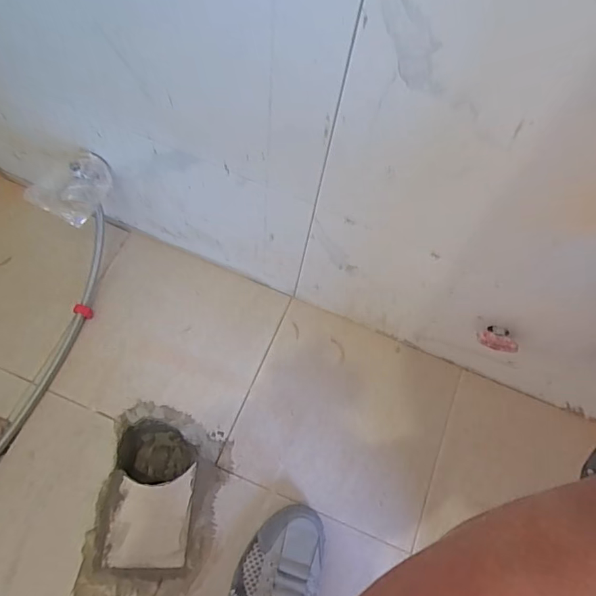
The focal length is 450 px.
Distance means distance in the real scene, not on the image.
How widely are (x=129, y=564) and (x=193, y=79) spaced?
596mm

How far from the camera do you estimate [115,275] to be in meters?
0.741

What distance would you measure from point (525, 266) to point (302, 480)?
1.359 ft

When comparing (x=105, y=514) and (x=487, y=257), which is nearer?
(x=487, y=257)

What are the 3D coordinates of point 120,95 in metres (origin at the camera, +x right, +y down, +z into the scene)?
(-0.183, -0.208, 0.472)

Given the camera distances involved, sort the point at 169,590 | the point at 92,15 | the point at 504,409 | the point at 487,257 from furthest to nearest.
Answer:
the point at 504,409 → the point at 169,590 → the point at 487,257 → the point at 92,15

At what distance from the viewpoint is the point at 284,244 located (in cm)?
61.4

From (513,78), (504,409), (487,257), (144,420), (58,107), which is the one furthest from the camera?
(504,409)

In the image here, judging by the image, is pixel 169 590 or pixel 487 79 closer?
pixel 487 79

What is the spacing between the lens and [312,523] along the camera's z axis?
0.601 meters

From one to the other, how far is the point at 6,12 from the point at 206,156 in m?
0.213

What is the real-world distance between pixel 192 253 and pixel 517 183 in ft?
1.766

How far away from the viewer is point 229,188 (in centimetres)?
54.5

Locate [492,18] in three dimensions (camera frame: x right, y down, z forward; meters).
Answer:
(0.113, -0.162, 0.267)

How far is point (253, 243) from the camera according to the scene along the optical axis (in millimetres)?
645

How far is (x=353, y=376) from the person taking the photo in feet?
2.349

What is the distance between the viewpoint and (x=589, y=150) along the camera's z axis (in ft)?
1.038

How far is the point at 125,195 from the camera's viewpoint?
2.171ft

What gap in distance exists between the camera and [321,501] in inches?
25.05

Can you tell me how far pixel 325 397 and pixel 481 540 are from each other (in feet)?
1.631

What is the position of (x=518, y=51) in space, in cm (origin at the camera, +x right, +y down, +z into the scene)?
(13.3, -14.9, 27.8)

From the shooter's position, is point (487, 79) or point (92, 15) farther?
point (92, 15)

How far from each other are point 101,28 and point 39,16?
6.5 cm
